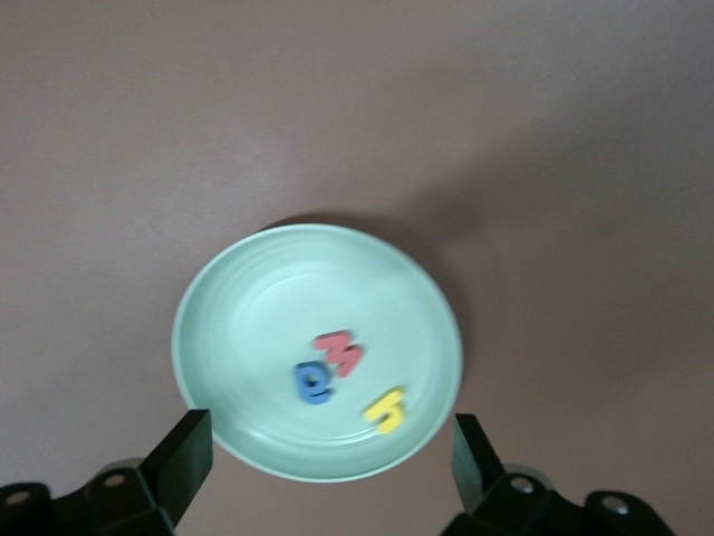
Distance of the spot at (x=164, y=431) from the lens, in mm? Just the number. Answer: 353
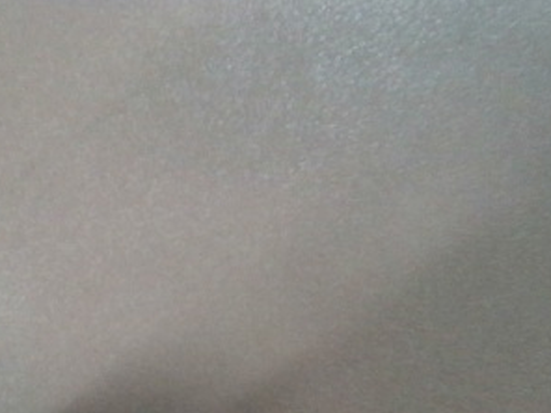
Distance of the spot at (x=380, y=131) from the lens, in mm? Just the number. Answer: 156
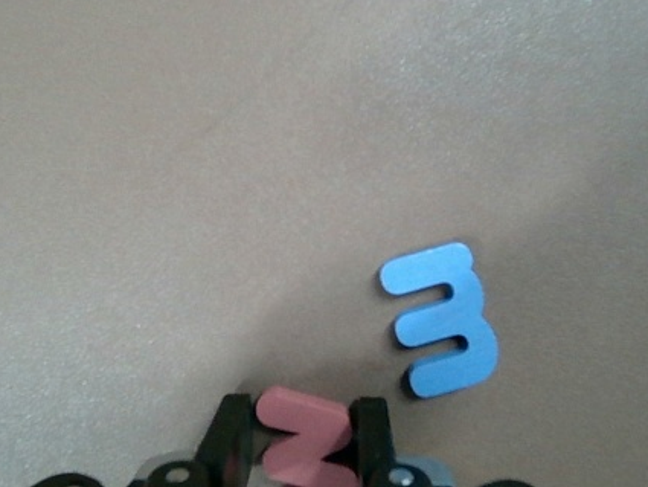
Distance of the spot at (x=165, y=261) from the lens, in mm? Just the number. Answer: 160
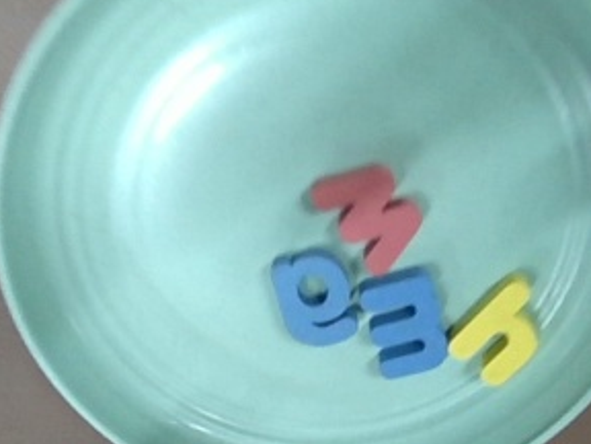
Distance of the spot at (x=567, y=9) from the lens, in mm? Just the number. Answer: 214
